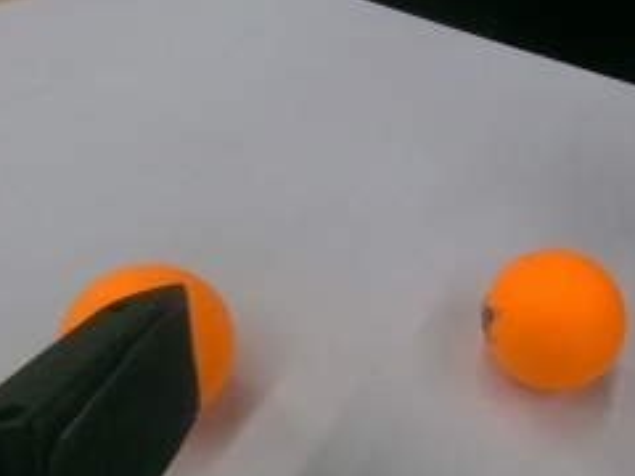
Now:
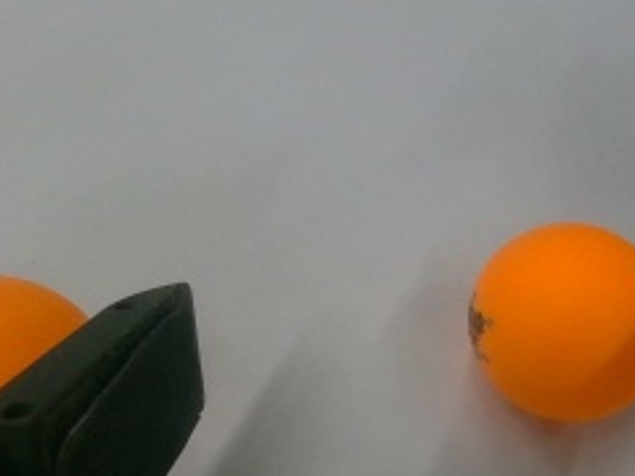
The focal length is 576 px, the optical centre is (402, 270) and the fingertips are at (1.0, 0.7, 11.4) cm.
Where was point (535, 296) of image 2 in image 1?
[530, 293]
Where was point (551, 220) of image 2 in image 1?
[543, 247]
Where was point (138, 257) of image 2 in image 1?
[230, 277]
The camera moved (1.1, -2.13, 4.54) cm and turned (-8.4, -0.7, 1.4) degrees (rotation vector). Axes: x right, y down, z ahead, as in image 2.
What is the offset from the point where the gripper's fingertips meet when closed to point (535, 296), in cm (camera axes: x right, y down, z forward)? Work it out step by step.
Same point in image 1: (530, 293)
Lens distortion: small
Corrected for the turn = (530, 293) rotated by (8.4, 0.7, -1.4) degrees = (538, 205)
Shift in y = 205 − 296 = -91 px
Pixels from centre = 205 − 270 = -65 px
Depth = (focal length × move down − pixels from centre × move ahead) / shift = (576 × (-2.13) − (-65) × 4.54) / (-91) = (-1226.88 − (-295.1)) / (-91) = -931.78 / (-91) = 10.2 cm
Right of the camera = (x − centre x) × depth / focal length = (535 − 402) × 10.2 / 576 = 2.4 cm
Down from the camera = (y − centre y) × depth / focal length = (296 − 270) × 10.2 / 576 = 0.5 cm
From the fingertips = (right, down, depth) − fingertips = (2.4, 0.5, 10.2) − (1.0, 0.7, 11.4) = (1.4, -0.2, -1.2) cm
Between the fingers? yes
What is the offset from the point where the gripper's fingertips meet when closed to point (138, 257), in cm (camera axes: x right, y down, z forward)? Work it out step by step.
Same point in image 1: (230, 277)
Lens distortion: small
Corrected for the turn = (230, 277) rotated by (8.4, 0.7, -1.4) degrees = (235, 196)
Shift in x = 235 − 138 = 97 px
Pixels from centre = 235 − 402 = -167 px
Depth = (focal length × move right − pixels from centre × move ahead) / shift = (576 × 1.1 − (-167) × 4.54) / 97 = (633.6 − (-758.18)) / 97 = 1391.78 / 97 = 14.3 cm
Right of the camera = (x − centre x) × depth / focal length = (138 − 402) × 14.3 / 576 = -6.6 cm
Down from the camera = (y − centre y) × depth / focal length = (257 − 270) × 14.3 / 576 = -0.3 cm
From the fingertips = (right, down, depth) − fingertips = (-6.6, -0.3, 14.3) − (1.0, 0.7, 11.4) = (-7.6, -1.0, 2.9) cm
Between the fingers? no
